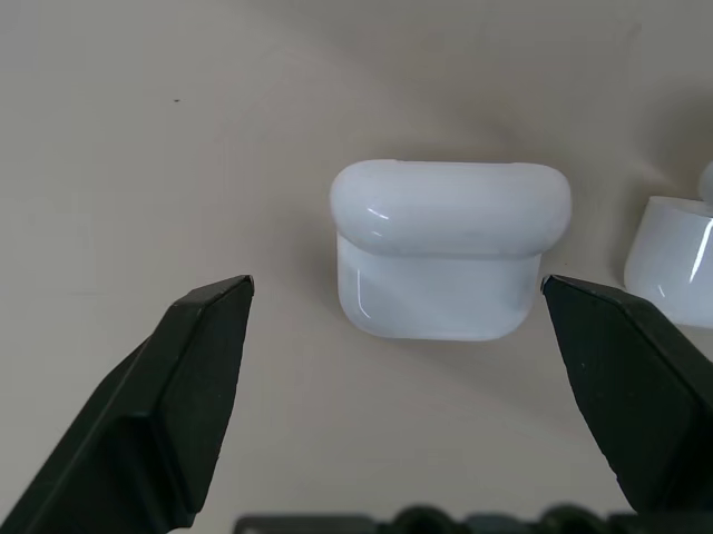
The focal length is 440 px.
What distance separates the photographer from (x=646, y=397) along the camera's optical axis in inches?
2.68

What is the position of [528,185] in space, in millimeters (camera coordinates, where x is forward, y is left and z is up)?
(86, -34, 17)

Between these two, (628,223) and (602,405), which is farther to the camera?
(628,223)

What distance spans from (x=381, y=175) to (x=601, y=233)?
2.52 inches

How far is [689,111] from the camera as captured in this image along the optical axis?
0.337ft

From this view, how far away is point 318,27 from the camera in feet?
0.34

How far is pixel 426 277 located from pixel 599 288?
0.114ft

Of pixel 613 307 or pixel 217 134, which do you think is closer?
pixel 613 307

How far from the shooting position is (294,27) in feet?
0.34

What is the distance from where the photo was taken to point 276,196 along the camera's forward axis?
4.51 inches

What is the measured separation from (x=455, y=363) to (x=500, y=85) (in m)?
0.07

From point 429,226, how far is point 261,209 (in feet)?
0.16

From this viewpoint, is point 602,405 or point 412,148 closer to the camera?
point 602,405

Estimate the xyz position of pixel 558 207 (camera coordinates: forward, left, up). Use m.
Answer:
(0.087, -0.040, 0.013)

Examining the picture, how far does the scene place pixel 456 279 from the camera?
0.10m

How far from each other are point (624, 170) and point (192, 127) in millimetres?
109

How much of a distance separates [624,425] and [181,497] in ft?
0.23

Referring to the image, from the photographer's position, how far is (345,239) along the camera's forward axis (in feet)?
0.33

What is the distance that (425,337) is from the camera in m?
0.11

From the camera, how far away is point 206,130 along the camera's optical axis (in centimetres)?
11.2

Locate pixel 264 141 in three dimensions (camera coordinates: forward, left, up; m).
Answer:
(0.112, 0.023, 0.033)
